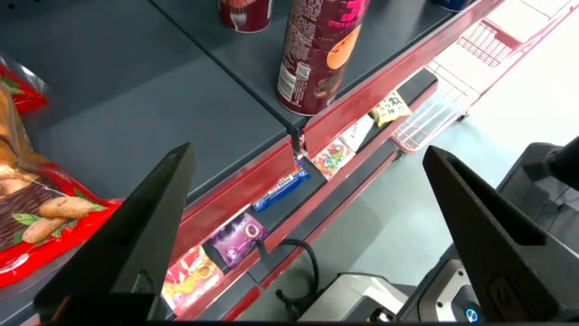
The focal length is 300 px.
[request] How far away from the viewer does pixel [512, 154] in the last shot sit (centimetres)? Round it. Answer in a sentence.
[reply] Pixel [512, 154] in the last shot lies at roughly 166 centimetres from the camera.
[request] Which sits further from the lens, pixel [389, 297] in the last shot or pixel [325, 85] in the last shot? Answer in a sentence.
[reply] Of the two, pixel [325, 85] in the last shot and pixel [389, 297] in the last shot, the farther is pixel [389, 297] in the last shot.
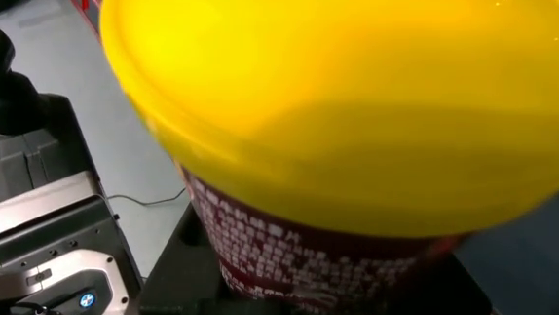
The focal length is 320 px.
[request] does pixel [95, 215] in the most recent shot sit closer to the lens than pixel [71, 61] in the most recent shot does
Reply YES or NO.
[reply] YES.
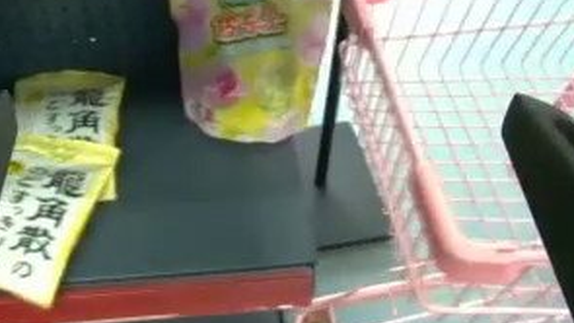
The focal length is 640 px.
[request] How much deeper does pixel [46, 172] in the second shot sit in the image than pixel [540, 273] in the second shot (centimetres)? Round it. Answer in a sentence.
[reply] Relative to the camera, pixel [46, 172] in the second shot is deeper than pixel [540, 273] in the second shot by 19 centimetres.
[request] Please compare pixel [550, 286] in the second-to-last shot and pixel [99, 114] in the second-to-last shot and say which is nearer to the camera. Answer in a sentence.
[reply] Between pixel [550, 286] in the second-to-last shot and pixel [99, 114] in the second-to-last shot, the lens is nearest to pixel [550, 286] in the second-to-last shot.
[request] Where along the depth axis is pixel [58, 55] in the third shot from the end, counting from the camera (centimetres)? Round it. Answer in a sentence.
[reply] The camera sees pixel [58, 55] in the third shot from the end at a depth of 31 centimetres.
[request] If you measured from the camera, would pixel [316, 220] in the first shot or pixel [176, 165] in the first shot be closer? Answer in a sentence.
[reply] Of pixel [316, 220] in the first shot and pixel [176, 165] in the first shot, the one in front from the camera's view is pixel [176, 165] in the first shot.
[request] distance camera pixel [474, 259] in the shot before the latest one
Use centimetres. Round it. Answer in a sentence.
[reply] Pixel [474, 259] in the shot before the latest one lies at roughly 27 centimetres from the camera.
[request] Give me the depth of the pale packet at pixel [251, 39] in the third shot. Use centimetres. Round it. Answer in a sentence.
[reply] The camera is separated from the pale packet at pixel [251, 39] in the third shot by 66 centimetres.
